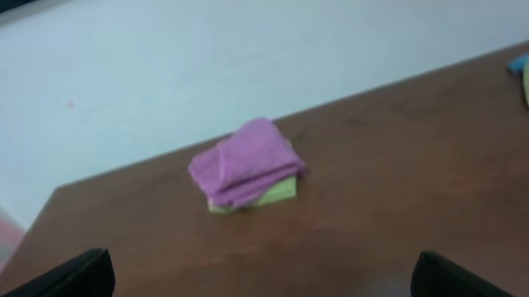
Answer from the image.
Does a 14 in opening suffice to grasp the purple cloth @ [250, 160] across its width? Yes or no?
Yes
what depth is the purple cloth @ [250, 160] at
~19.5 in
